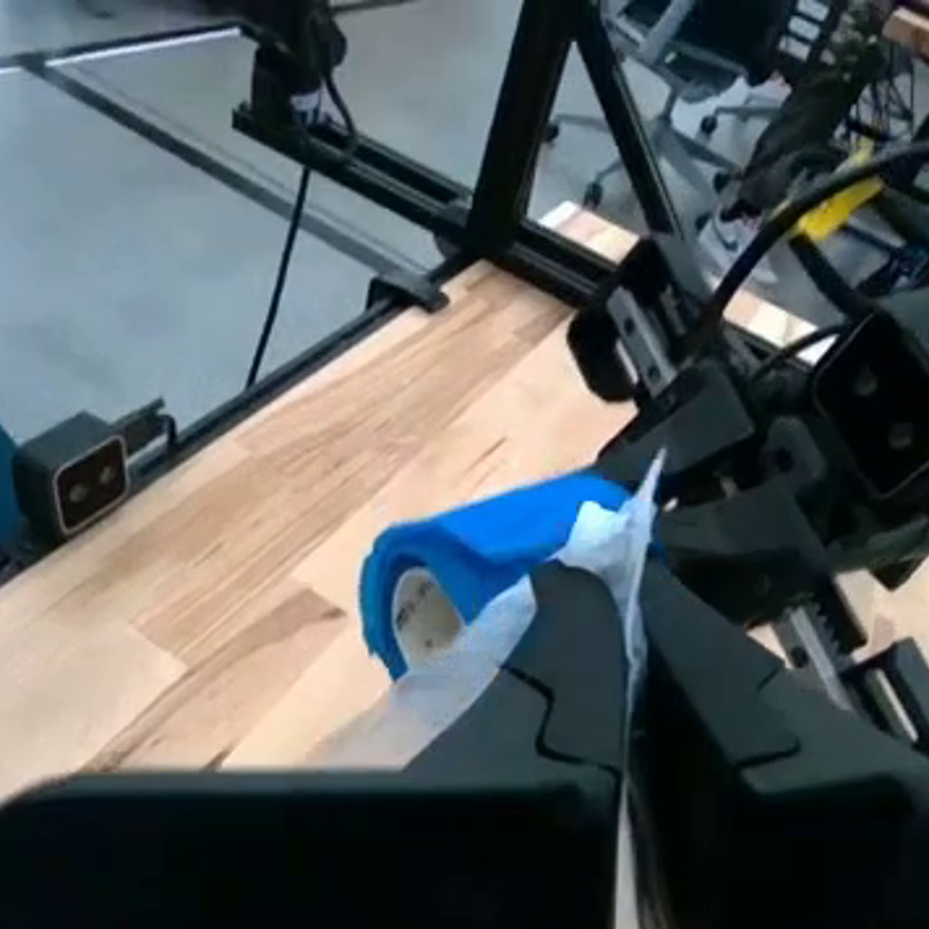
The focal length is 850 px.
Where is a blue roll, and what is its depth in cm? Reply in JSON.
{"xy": [450, 559], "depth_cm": 17.8}
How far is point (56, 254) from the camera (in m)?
1.803
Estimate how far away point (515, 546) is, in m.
0.176
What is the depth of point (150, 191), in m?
2.088
